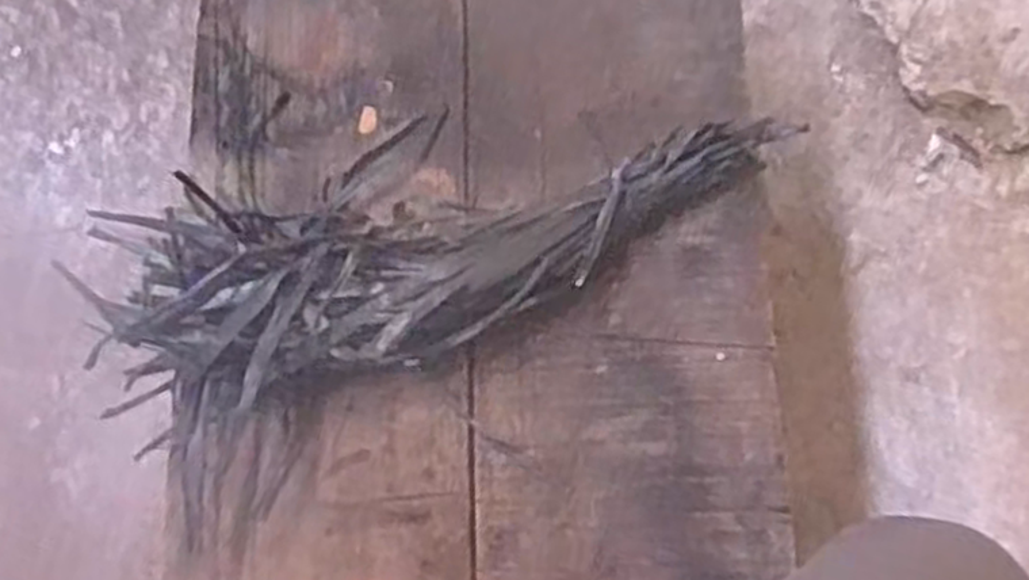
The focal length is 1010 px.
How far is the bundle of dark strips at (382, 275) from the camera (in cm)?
59.9
